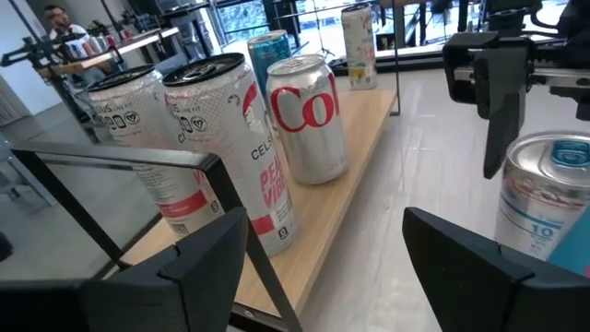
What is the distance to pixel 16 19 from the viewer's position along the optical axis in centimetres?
304.6

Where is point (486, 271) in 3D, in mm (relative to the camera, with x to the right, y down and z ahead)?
(42, 23, 65)

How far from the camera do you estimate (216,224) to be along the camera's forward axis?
0.090m

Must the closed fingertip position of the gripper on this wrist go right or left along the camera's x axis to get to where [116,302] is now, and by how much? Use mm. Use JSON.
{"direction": "left", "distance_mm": 36}

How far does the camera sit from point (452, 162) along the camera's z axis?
0.377 m

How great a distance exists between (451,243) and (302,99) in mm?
208

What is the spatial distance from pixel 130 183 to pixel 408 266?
2.320 meters

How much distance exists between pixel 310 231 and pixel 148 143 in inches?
6.09

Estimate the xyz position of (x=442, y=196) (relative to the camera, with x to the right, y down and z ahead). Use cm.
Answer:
(16.2, 3.1, 33.5)

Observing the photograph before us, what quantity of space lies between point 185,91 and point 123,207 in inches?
82.14

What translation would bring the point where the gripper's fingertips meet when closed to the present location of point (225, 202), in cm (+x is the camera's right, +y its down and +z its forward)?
(-4.6, -0.3, 3.7)

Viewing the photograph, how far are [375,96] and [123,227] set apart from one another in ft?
5.831

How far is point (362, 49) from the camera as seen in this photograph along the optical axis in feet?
1.895

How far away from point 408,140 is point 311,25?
3.619m

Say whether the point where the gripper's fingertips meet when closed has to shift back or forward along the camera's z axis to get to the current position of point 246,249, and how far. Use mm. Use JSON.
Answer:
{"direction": "forward", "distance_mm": 61}

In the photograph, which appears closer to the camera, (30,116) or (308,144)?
(308,144)

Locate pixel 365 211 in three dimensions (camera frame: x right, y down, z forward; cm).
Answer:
(7.8, 4.9, 34.5)

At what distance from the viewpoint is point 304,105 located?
0.879ft

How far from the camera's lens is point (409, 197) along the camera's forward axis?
1.138ft

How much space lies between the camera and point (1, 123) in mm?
3400

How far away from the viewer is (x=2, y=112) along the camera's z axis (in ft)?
11.051

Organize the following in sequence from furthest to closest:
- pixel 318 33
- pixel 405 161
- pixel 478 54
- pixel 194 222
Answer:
pixel 318 33, pixel 405 161, pixel 194 222, pixel 478 54

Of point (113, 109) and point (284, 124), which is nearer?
point (113, 109)

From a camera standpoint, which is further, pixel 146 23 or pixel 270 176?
pixel 146 23

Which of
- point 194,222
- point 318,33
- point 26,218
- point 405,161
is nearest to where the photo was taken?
point 194,222

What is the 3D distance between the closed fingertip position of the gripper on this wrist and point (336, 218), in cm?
17.0

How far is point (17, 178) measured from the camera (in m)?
2.397
